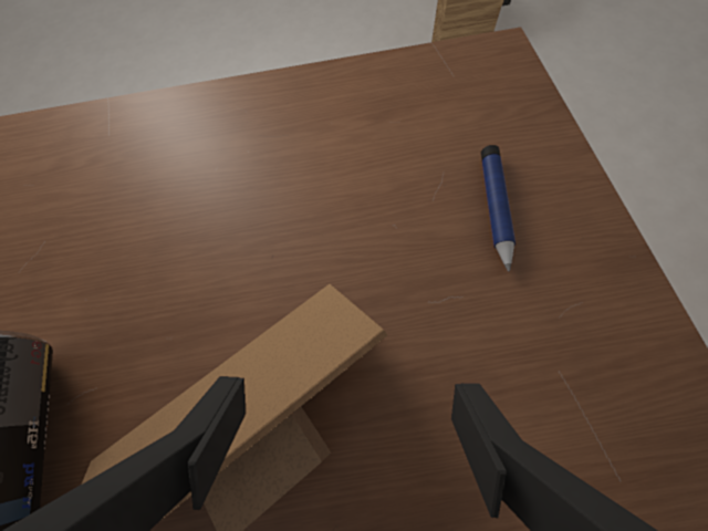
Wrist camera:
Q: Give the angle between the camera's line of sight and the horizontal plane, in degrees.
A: 67
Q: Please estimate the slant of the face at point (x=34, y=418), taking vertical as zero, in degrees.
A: 13
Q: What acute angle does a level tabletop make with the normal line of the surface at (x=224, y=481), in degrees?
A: 90
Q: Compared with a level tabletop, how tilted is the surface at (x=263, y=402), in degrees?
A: 45
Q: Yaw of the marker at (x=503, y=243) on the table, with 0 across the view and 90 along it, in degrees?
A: 88
